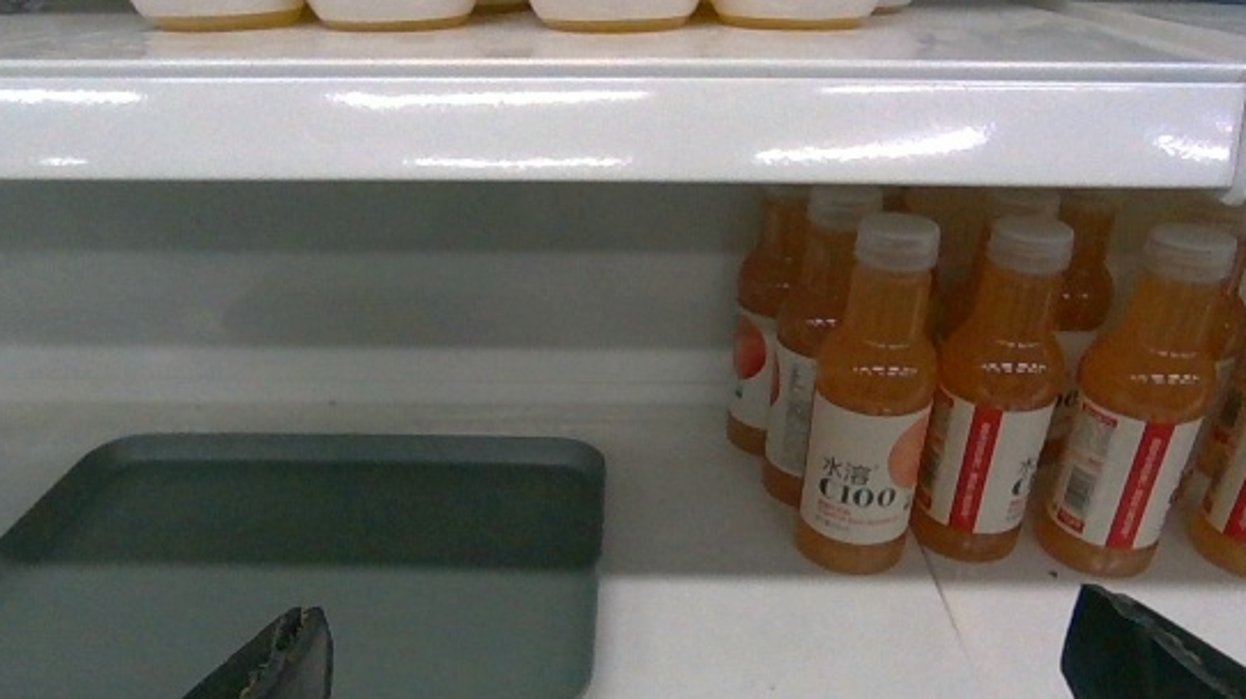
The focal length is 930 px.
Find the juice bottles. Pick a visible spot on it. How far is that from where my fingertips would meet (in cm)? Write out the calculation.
Where the fingertips would meet: at (693, 636), depth ≈ 10.1 cm
Juice bottles: at (941, 408), depth ≈ 50.5 cm
Ahead = object depth - fingertip depth = 50.5 - 10.1 = 40.4 cm
Right of the fingertips ≈ 17.1 cm
Down from the fingertips ≈ -3.4 cm
Total distance = √(ahead² + right² + down²) = √(40.4² + 17.1² + (-3.4)²) = 44.0 cm
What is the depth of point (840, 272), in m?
0.522
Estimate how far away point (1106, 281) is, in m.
0.519
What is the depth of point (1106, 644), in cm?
9.4
